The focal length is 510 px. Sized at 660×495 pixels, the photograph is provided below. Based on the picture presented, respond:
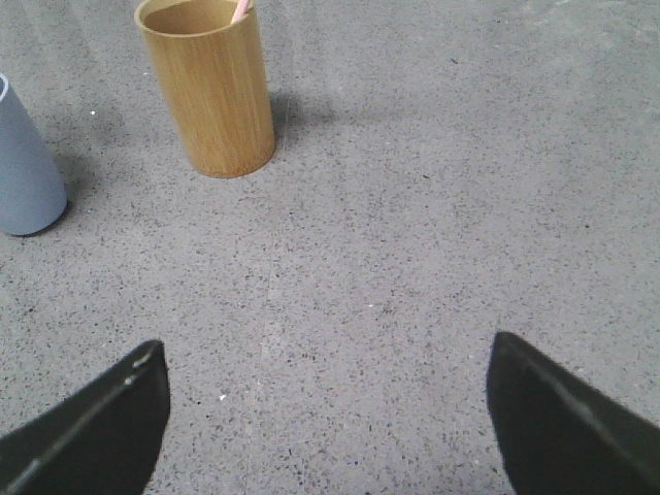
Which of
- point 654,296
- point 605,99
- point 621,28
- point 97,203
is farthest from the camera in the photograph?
point 621,28

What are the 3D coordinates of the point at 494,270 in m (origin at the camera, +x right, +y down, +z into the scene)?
(0.119, 0.025, 0.361)

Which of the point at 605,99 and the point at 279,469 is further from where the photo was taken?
the point at 605,99

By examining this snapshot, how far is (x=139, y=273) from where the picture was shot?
37.4cm

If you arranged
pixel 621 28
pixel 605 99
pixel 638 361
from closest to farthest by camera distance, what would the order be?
pixel 638 361 → pixel 605 99 → pixel 621 28

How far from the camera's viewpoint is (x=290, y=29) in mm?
588

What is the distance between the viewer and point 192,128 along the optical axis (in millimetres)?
394

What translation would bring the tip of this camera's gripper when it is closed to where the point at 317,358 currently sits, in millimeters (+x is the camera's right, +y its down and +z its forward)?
(-9, 46, 208)

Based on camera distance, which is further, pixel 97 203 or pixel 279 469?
pixel 97 203

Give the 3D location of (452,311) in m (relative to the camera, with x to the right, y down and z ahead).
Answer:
(0.084, 0.051, 0.342)

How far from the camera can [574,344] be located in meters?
0.322

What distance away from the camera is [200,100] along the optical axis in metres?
0.369

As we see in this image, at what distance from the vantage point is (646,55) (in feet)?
1.717

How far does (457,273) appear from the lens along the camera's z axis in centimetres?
36.1

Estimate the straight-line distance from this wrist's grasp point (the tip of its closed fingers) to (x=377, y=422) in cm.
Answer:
19.8

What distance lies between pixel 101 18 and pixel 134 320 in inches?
17.44

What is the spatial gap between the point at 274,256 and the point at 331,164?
0.352 feet

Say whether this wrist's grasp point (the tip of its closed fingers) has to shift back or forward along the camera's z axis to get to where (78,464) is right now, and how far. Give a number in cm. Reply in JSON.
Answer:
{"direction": "back", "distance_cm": 4.1}

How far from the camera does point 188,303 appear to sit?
35.5 cm

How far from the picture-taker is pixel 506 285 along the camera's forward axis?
1.159 ft

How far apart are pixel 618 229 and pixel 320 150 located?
9.61 inches

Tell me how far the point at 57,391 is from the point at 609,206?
16.17 inches

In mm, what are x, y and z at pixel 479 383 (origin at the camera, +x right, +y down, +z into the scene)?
(92, 89, 309)

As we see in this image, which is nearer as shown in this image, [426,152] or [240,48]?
[240,48]

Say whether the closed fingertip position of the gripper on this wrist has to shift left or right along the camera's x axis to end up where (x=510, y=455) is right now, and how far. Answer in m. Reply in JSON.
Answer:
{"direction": "right", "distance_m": 0.034}

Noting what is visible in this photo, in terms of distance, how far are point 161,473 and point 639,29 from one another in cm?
62.1

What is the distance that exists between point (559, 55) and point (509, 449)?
524 mm
